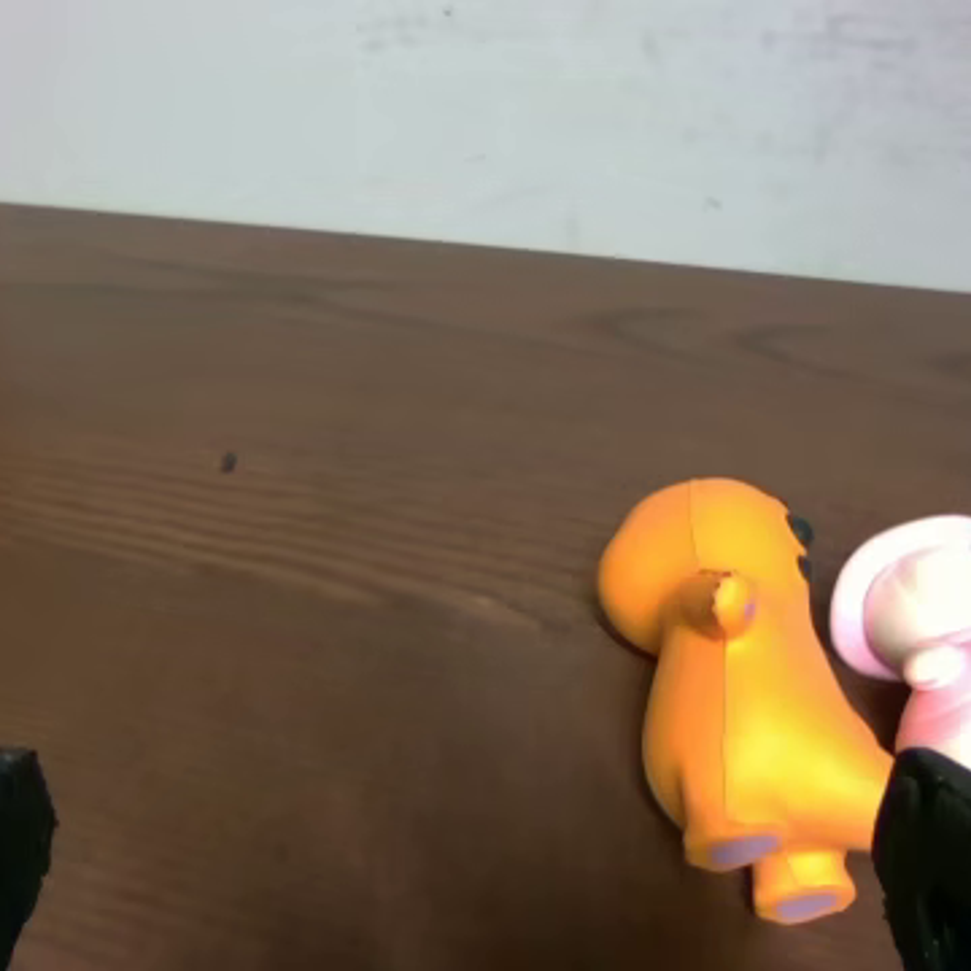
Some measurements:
To increase the gap between the orange toy and the duck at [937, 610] by moving only the orange toy, do I sweep it left or right in the image?

Left

If your eyes travel down the frame, which of the orange toy or the duck is the final one they meet?

The orange toy

Would 'it's to the left of the orange toy' be a correct hint for locating the duck in this photo?

No

If you slide a sheet of paper down over the printed photo from its top edge, which of the orange toy or the duck gets hidden first?

The duck

